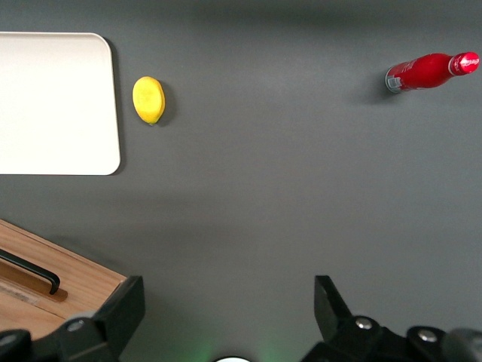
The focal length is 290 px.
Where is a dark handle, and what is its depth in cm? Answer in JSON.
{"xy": [36, 270], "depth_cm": 50.8}
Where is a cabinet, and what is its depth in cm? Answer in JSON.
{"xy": [68, 283], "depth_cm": 56.0}
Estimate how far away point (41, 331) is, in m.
0.449
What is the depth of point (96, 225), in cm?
63.1
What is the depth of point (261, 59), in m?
0.558
